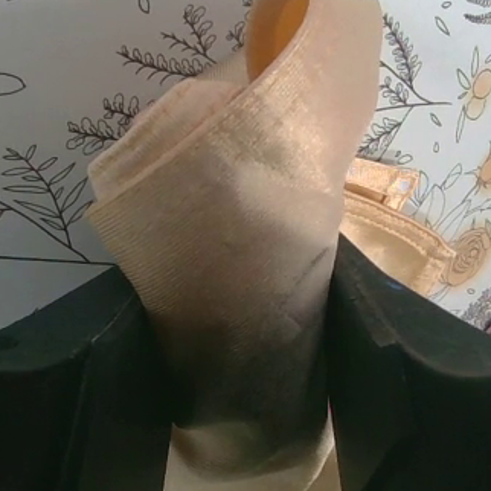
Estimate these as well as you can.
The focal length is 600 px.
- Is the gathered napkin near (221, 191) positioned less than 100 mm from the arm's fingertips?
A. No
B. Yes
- B
